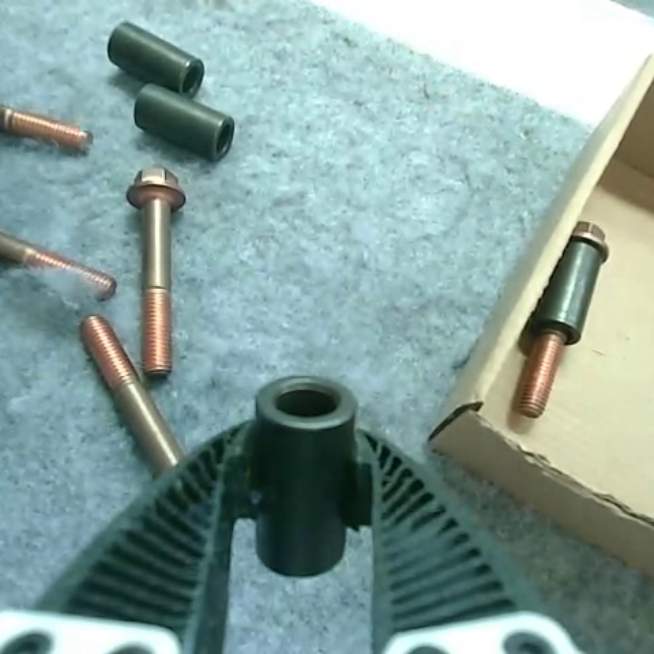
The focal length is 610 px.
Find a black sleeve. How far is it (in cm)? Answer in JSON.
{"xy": [303, 478], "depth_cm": 11.1}
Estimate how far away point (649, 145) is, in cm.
24.5
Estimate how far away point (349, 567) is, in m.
0.189
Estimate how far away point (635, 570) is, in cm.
19.6
